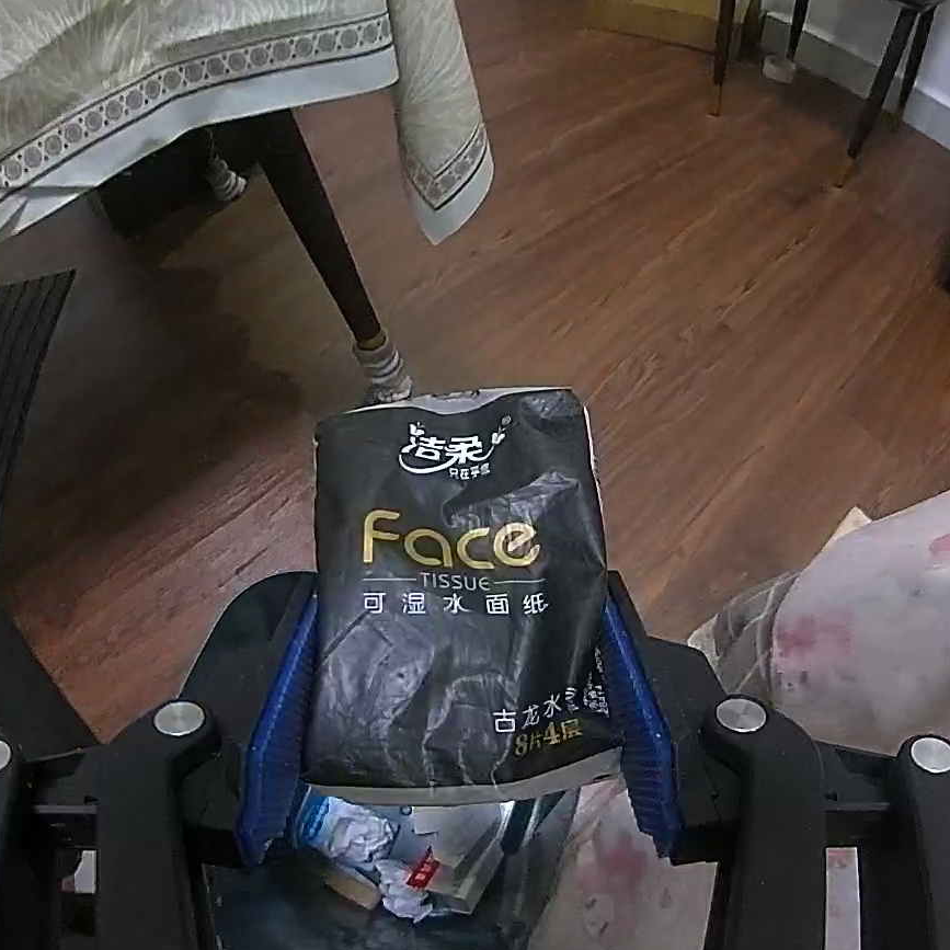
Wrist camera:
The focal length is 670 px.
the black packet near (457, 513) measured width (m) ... 0.048
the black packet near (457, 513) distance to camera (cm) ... 11.6
